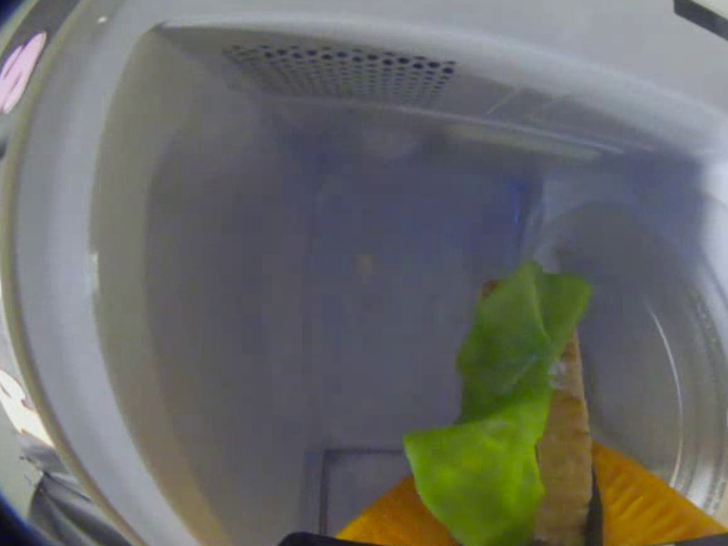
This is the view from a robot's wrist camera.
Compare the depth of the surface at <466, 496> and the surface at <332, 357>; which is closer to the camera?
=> surface at <466, 496>
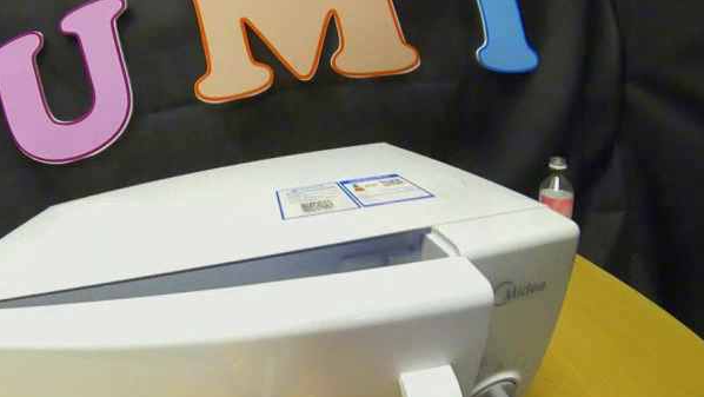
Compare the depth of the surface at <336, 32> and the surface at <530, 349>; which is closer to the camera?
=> surface at <530, 349>
